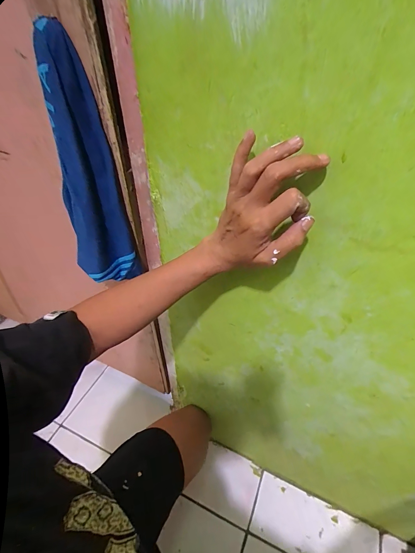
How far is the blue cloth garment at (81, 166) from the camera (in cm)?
40.0
